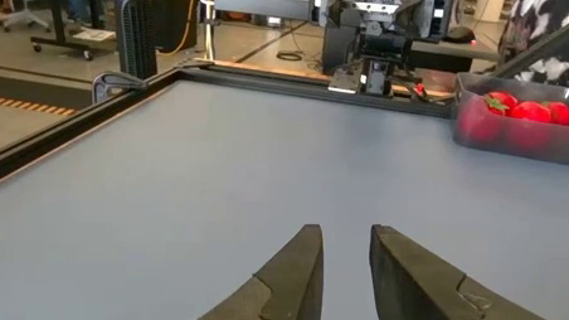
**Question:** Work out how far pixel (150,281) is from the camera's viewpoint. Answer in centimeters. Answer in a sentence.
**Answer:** Measured from the camera, pixel (150,281) is 31.8 centimeters away.

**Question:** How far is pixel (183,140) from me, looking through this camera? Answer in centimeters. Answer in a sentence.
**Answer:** The z-distance from the camera to pixel (183,140) is 54.3 centimeters.

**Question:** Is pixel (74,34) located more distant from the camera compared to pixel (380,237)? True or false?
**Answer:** true

